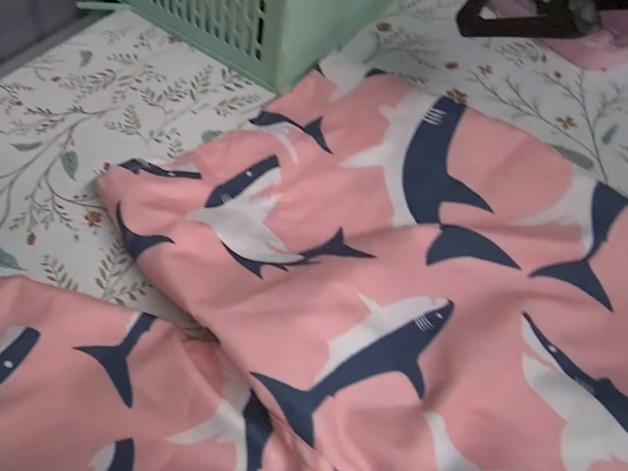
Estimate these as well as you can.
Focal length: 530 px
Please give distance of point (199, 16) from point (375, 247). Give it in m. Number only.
0.252

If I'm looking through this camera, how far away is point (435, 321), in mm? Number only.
357

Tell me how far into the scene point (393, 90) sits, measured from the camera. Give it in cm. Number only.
44.9

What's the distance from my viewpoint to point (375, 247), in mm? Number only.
380

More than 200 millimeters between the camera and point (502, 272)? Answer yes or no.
Yes

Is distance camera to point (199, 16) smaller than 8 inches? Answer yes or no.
No

